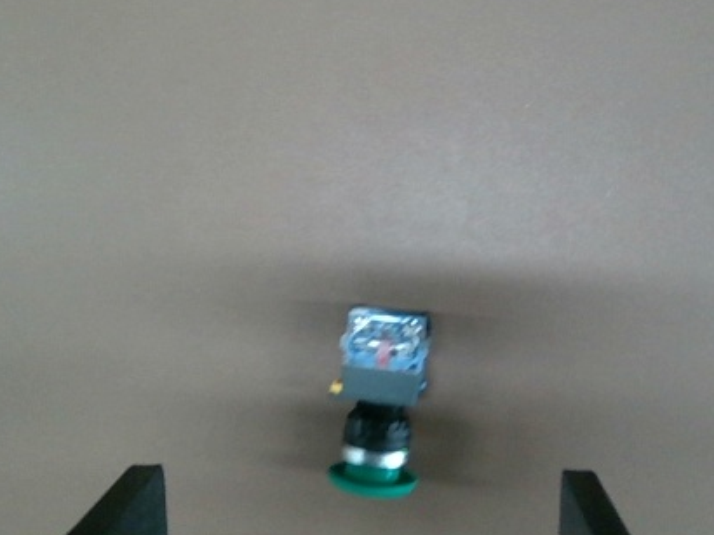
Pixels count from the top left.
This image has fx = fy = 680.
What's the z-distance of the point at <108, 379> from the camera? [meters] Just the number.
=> 0.337
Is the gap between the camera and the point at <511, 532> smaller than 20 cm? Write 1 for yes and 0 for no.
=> 0
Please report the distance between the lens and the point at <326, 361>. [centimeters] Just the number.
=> 32.0
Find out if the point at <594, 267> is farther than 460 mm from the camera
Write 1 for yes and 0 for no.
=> 0
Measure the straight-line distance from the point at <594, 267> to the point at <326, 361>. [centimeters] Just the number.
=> 13.1
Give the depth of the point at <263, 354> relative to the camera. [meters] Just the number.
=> 0.325
